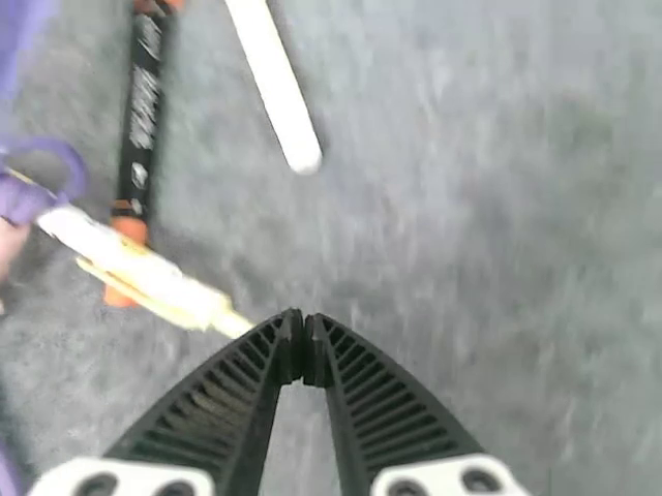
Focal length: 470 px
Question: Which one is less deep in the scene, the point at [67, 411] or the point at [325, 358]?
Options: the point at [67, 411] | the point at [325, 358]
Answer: the point at [325, 358]

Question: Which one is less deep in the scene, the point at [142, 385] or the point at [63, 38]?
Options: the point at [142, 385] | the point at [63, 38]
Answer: the point at [142, 385]

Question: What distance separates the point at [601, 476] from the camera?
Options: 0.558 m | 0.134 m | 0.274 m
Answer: 0.134 m

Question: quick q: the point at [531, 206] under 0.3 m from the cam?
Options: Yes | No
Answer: Yes

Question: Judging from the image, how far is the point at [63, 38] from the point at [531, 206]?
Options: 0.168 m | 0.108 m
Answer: 0.168 m

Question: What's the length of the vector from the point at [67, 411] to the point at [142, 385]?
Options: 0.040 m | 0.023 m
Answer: 0.023 m

